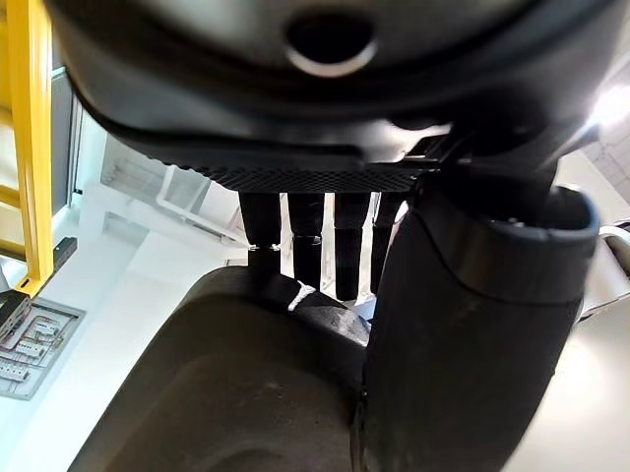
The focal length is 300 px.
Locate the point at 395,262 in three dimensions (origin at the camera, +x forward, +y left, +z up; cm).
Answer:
(7.3, -1.6, -0.3)

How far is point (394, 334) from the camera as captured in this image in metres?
0.074

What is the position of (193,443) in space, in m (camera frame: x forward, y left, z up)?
(0.084, 0.038, -0.054)

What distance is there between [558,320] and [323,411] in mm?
63

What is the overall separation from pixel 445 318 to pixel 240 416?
63 millimetres

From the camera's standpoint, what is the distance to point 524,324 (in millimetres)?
62

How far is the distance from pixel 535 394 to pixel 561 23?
2.87 inches

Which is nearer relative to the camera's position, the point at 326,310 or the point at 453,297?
the point at 453,297

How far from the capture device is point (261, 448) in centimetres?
8.4

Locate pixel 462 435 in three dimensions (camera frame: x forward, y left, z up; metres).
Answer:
(0.071, -0.032, -0.044)

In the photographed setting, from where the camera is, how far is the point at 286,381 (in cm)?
8.6

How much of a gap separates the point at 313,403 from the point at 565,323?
6.6 centimetres

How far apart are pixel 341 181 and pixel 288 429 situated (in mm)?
72

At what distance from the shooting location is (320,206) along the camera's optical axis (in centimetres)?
13.8

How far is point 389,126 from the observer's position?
5.7 centimetres

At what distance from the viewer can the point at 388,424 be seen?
0.250 feet

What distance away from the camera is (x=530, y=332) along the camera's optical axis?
2.45 inches

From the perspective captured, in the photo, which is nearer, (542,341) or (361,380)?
(542,341)

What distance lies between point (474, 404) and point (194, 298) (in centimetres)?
8.3

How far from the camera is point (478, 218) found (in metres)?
0.057
